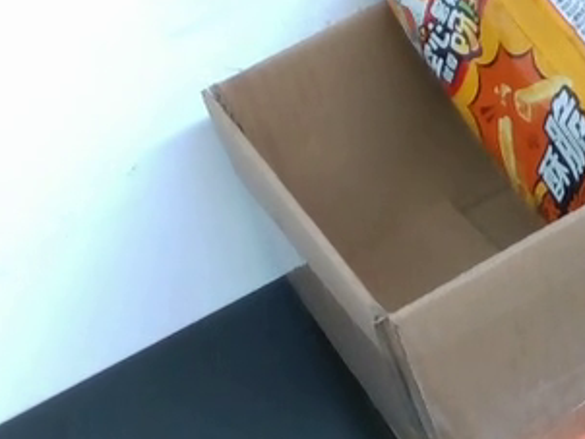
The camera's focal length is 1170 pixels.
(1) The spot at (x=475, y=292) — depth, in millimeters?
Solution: 424 mm from the camera.
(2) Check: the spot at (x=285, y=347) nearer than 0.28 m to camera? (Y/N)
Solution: N.
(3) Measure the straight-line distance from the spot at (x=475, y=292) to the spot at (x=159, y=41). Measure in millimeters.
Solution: 255 mm
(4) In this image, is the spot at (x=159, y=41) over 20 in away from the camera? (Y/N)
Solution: Y.
